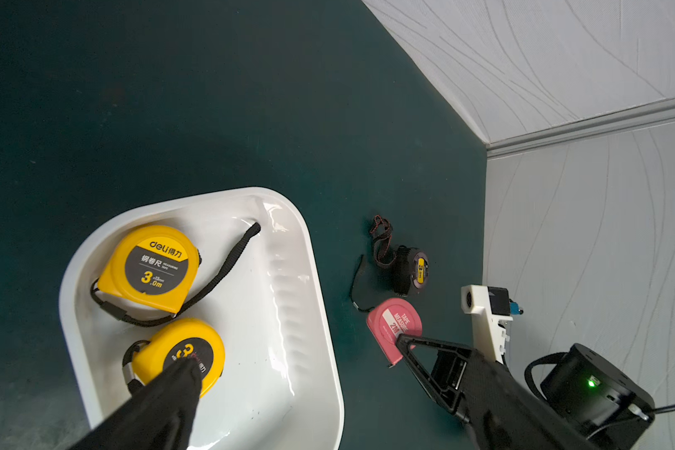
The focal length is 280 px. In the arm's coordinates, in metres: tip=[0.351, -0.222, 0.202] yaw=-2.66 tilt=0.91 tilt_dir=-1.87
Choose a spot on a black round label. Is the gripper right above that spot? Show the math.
Black round label: pixel (192, 347)
Spot straight below the gripper: (184, 306)
Gap right in the image ≈ 0.000 m
Gap up in the image ≈ -0.025 m
Image right, in the arm's axes = (cos(yaw), sin(yaw)) = (cos(-2.66), sin(-2.66)) = (-0.886, -0.463)
Image up, in the arm's axes = (-sin(yaw), cos(yaw)) = (0.463, -0.886)
Move = gap right × image right + gap up × image up = 0.000 × (-0.886, -0.463) + (-0.025) × (0.463, -0.886) = (-0.012, 0.022) m
Goal = tip + move = (0.351, -0.222) + (-0.012, 0.022) = (0.339, -0.200) m
Length of the move = √((-0.012)² + 0.022²) = 0.025 m
Lined up (within 0.02 m)? 0.025 ≥ 0.02, so no
